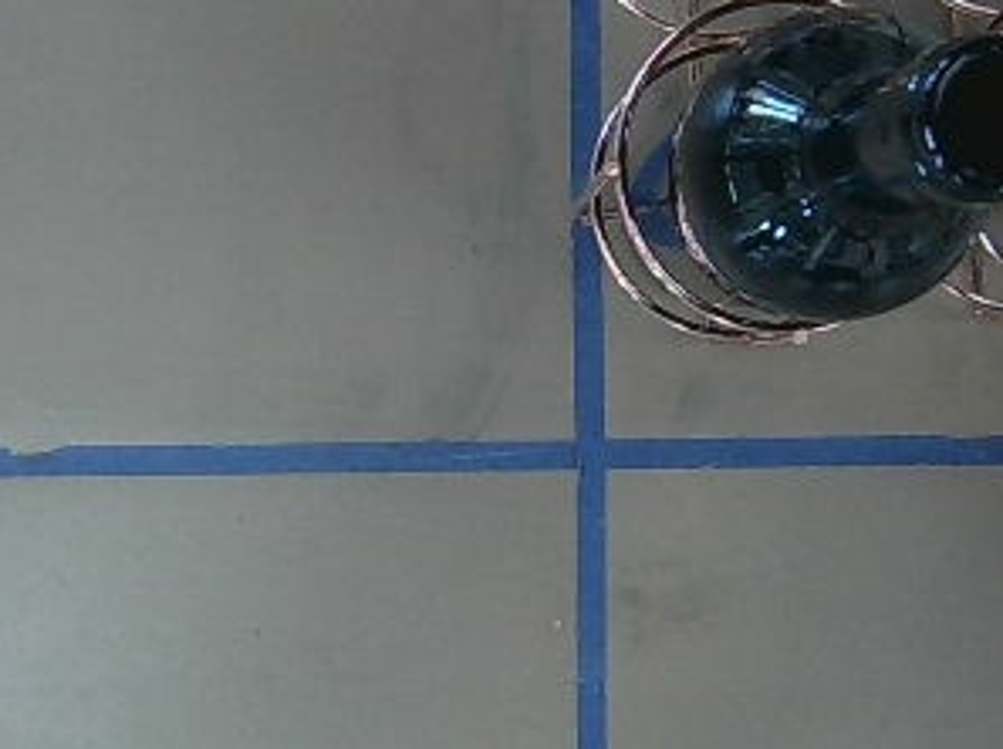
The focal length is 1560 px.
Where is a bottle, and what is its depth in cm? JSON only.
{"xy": [842, 150], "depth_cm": 31.5}
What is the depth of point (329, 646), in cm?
51.4
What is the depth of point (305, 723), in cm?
51.5
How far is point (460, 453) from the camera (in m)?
0.514
